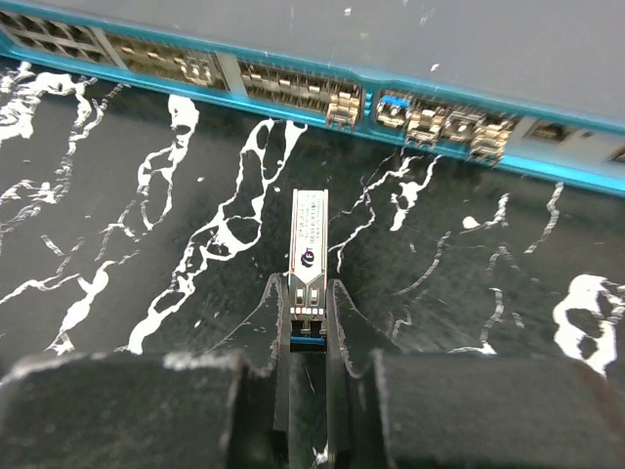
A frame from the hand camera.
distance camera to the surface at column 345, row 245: 17.6cm.
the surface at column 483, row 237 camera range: 17.3cm.
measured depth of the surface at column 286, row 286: 13.3cm.
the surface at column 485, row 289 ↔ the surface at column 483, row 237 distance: 2.4cm.
